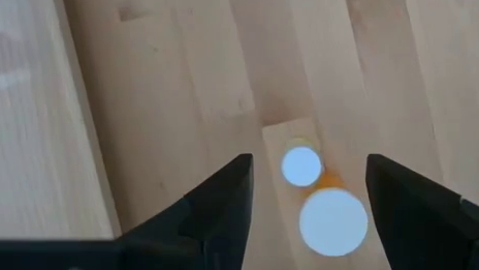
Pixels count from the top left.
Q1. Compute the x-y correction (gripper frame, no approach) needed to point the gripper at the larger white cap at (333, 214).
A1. right by 2.8cm, down by 8.7cm

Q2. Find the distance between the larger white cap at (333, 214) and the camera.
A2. 22.0cm

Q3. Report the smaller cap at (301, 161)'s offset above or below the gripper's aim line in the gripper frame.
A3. down by 5.6cm

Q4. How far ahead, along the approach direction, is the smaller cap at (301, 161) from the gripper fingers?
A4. 10.2cm

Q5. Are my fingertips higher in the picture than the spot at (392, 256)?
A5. yes

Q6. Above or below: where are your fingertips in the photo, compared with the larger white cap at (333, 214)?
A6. above

